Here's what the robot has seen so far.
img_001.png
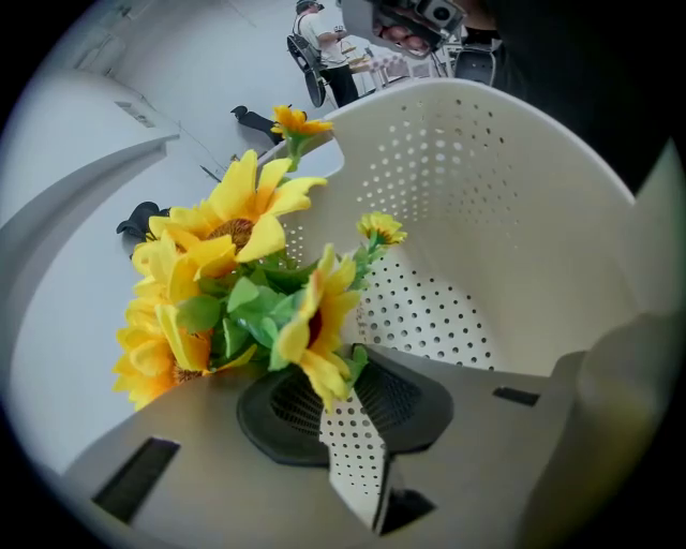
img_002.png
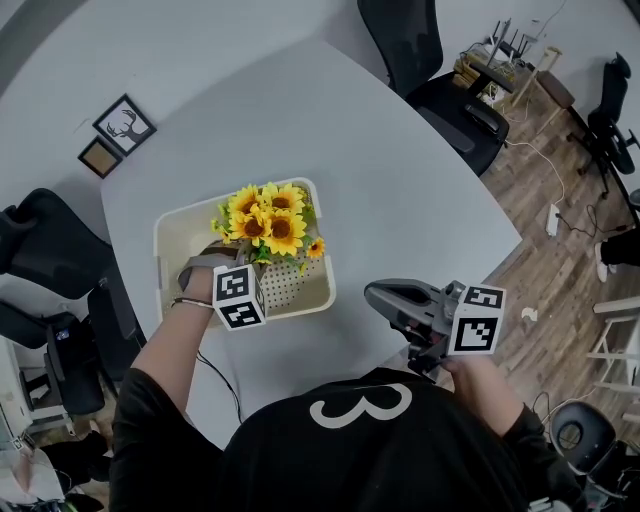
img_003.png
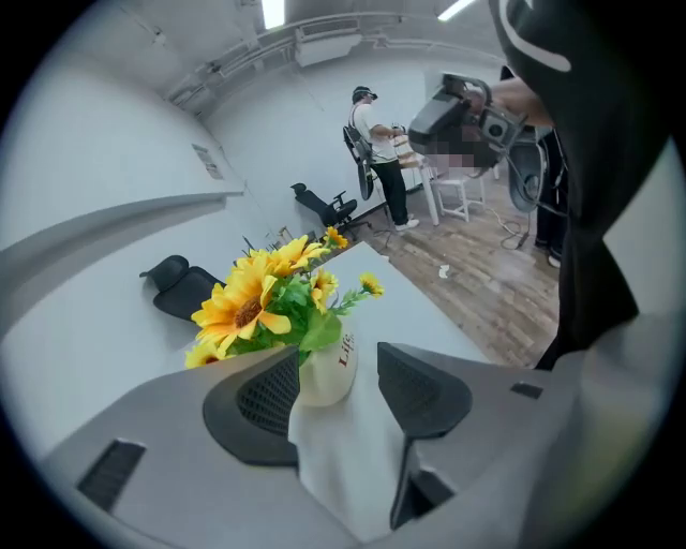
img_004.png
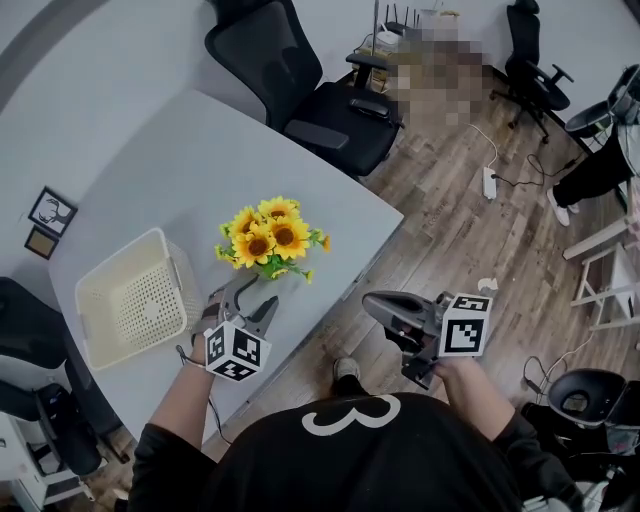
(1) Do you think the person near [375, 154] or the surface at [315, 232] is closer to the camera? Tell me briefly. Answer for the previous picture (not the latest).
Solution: The closer one is the person near [375, 154].
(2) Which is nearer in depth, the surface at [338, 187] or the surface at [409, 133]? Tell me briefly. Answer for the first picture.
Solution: Going with the surface at [409, 133].
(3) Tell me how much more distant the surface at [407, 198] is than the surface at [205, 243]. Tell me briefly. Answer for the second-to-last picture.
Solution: by 157.5 centimetres
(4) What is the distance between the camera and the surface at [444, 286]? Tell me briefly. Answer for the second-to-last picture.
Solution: It's 105.7 centimetres away.
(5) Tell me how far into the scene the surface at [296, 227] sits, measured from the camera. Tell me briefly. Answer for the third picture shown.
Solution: It's roughly 264.1 centimetres from the lens.
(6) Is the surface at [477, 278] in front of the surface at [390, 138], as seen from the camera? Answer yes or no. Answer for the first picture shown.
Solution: No
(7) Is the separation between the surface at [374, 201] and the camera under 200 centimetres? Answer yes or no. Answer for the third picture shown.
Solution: No
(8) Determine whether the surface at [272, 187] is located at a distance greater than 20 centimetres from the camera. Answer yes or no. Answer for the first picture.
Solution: No
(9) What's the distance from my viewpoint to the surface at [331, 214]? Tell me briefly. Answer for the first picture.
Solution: Estimated at 13.9 centimetres.
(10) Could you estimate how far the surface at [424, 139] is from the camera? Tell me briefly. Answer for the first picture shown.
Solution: That's 8.6 centimetres.
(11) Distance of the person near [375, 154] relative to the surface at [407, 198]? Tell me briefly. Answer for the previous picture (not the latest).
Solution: The distance is about 152.0 centimetres.
